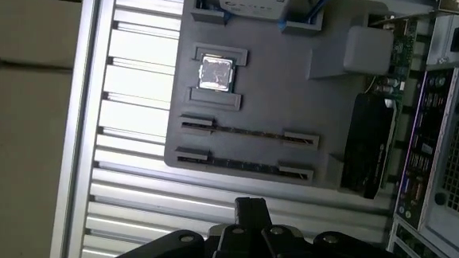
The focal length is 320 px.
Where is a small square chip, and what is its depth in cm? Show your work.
Pixel: (215, 69)
Opposite edges: (199, 70), (233, 75)
Span in pixels = √((233 - 199)² + (75 - 70)²) = 34 px
True span ≈ 3.5 cm
Depth = focal length × true span / span in pixels = 320 × 3.5 / 34 = 32.9 cm
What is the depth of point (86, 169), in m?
0.355
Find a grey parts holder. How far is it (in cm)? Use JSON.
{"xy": [276, 127], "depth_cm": 34.0}
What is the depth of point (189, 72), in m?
0.335
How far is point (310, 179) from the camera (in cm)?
32.2
